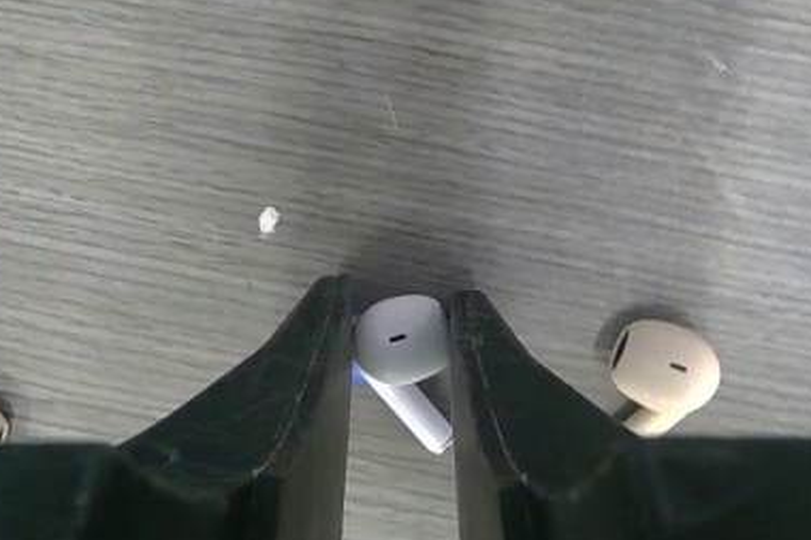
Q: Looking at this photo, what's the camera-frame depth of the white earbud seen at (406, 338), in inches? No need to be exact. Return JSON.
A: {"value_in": 6}
